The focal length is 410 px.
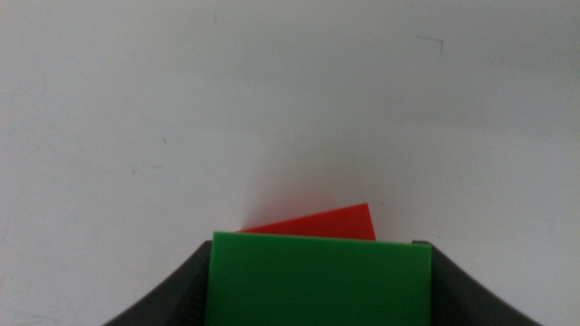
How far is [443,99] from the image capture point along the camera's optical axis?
199 mm

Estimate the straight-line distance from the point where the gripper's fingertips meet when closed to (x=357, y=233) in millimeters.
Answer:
72

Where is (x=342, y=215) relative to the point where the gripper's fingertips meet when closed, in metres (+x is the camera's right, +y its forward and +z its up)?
(0.019, 0.069, 0.009)

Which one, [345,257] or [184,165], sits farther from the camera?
[184,165]

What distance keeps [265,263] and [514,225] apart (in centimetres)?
14.6

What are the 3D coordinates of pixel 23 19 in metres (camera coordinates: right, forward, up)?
(-0.123, 0.193, 0.068)

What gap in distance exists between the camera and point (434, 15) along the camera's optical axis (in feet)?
0.676

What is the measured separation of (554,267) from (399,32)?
0.435 feet

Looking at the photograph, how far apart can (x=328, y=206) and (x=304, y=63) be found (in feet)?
0.228

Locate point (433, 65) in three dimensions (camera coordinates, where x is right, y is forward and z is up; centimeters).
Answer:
(7.3, 20.2, 4.9)

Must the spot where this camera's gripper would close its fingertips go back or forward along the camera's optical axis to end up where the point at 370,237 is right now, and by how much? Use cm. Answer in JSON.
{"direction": "forward", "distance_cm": 6.7}

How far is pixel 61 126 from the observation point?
186mm

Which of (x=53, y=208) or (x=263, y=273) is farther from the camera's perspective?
(x=53, y=208)

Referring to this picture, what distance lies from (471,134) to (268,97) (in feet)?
0.324

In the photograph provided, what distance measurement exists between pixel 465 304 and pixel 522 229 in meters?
0.133

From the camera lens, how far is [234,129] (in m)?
0.191

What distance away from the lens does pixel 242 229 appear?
7.27 inches

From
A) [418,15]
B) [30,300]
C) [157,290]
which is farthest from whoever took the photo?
[418,15]

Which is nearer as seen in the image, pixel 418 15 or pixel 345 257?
pixel 345 257

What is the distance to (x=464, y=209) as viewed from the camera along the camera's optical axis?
19.1cm

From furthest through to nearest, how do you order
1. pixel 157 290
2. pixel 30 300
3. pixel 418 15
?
pixel 418 15
pixel 30 300
pixel 157 290

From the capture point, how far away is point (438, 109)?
19.8 cm

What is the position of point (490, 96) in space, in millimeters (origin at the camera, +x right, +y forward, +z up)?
(101, 201, 33)

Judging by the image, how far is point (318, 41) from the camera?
20.0cm

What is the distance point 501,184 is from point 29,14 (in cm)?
23.7

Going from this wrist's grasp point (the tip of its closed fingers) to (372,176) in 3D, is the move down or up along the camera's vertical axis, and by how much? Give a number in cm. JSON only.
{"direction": "up", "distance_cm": 2.7}

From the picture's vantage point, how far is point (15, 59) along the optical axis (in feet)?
0.622
